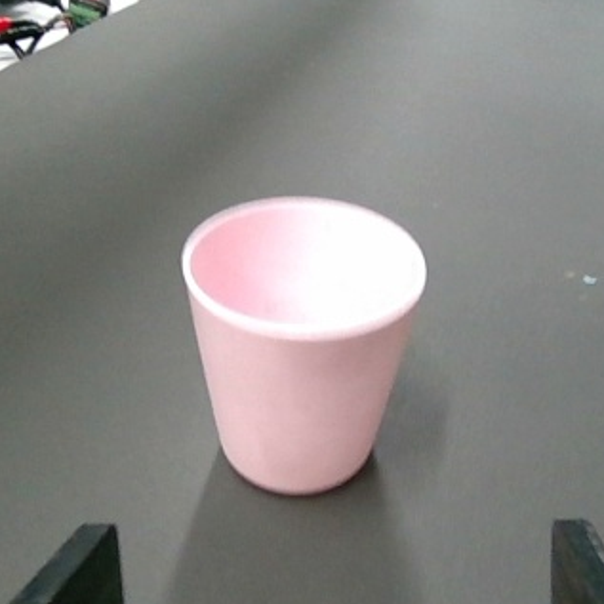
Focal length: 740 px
Q: Before I pick it up, is the pink cup wider than 170 millimeters? (yes/no)
A: No.
Q: Can you tell how far the pink cup is from the camera (millimeters)? No need to be exact.
A: 269
Q: Length of the pink cup (millimeters)? No need to be exact.
A: 101
